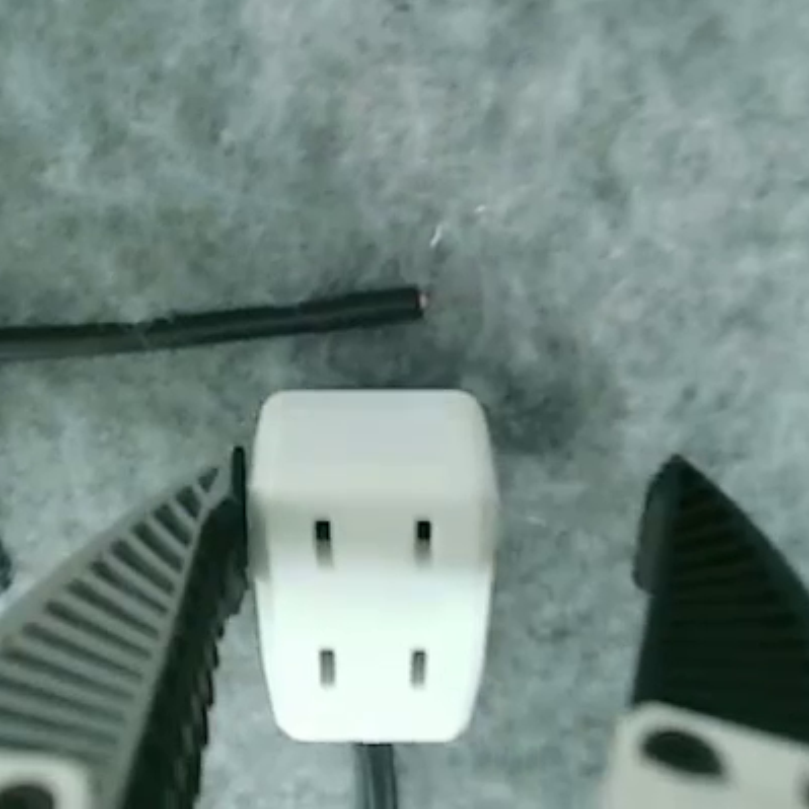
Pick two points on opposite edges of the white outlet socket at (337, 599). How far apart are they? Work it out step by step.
Actual size ≈ 2.9 cm
Opposite edges: (254, 599), (491, 599)
Apparent size = 491 − 254 = 237 px
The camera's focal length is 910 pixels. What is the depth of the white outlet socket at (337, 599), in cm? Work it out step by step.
Depth = focal length × actual size ÷ apparent size = 910 × 2.9 ÷ 237 = 11.1 cm
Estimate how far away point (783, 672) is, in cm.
8.4
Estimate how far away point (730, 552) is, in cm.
10.1
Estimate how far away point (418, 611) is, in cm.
11.3
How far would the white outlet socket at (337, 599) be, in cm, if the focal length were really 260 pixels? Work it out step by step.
Depth = focal length × actual size ÷ apparent size = 260 × 2.9 ÷ 237 = 3.2 cm
